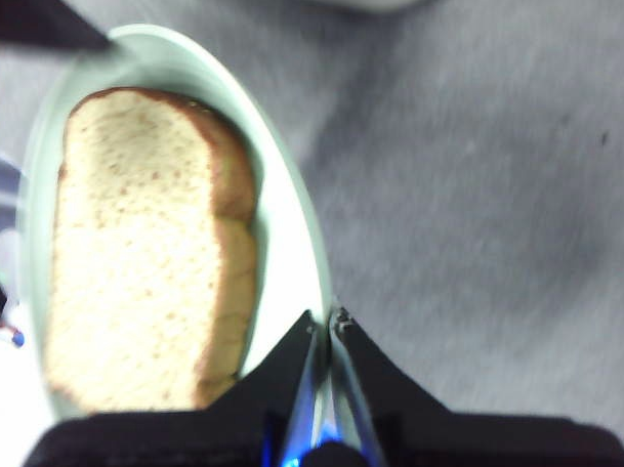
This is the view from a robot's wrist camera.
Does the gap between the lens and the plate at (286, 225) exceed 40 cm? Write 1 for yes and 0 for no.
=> 0
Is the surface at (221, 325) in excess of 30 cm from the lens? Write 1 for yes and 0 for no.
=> 0
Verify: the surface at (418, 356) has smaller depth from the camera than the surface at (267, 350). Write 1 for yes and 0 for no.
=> 0
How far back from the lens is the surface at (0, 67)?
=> 56.1 cm
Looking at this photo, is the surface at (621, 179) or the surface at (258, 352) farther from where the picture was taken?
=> the surface at (621, 179)
